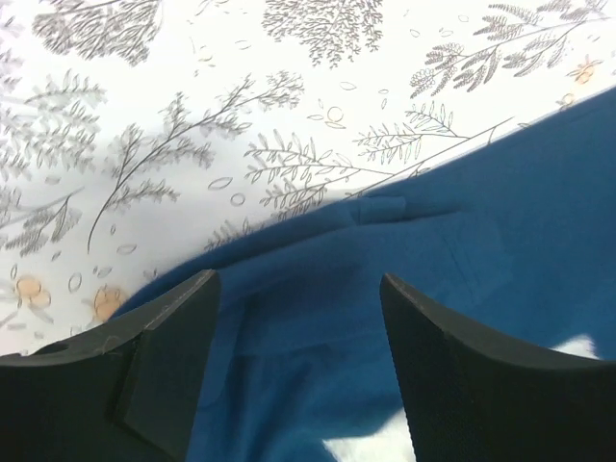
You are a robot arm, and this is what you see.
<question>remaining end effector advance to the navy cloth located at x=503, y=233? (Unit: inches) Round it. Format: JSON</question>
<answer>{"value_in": 2}</answer>
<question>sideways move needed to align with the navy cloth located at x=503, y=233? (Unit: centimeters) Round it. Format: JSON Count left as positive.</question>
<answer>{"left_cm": -11}</answer>
